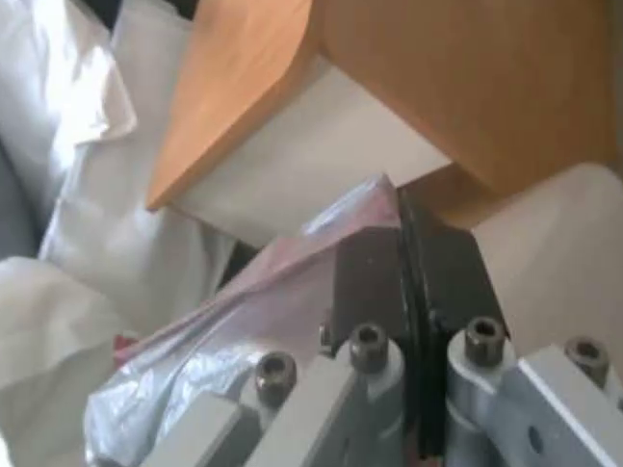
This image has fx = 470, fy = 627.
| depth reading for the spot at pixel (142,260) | 68.4 cm |
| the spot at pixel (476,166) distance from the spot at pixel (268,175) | 21.8 cm |
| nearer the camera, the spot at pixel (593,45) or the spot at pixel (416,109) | The spot at pixel (416,109) |
